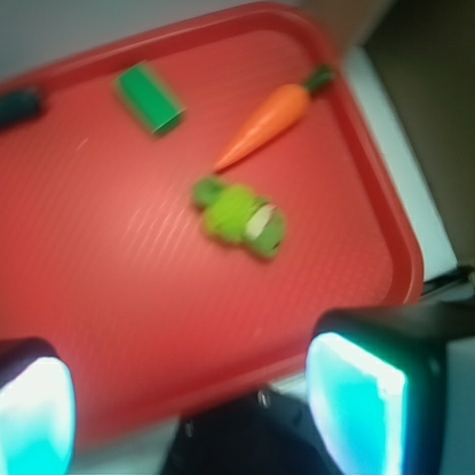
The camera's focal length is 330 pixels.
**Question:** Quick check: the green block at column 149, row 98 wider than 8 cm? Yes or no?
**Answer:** no

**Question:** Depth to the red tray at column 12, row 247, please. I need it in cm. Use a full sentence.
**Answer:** From the lens, the red tray at column 12, row 247 is about 27 cm away.

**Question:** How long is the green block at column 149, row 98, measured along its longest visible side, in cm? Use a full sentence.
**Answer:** Measured end to end, the green block at column 149, row 98 is approximately 7 cm.

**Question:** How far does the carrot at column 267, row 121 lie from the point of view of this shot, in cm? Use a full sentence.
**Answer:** From the viewpoint of this photo, the carrot at column 267, row 121 is 26 cm away.

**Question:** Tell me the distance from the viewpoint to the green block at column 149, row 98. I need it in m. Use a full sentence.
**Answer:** The depth of the green block at column 149, row 98 is 0.27 m.

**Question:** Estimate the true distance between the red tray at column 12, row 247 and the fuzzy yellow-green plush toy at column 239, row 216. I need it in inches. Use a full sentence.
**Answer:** The distance from the red tray at column 12, row 247 to the fuzzy yellow-green plush toy at column 239, row 216 is 7 in.

